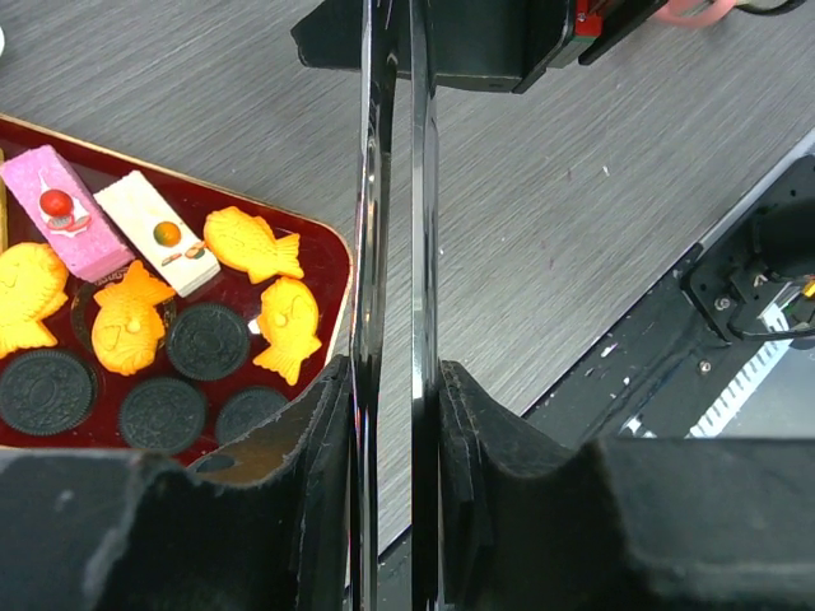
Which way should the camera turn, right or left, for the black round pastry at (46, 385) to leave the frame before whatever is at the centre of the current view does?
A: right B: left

A

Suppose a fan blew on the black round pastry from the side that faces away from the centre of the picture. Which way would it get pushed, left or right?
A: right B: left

A

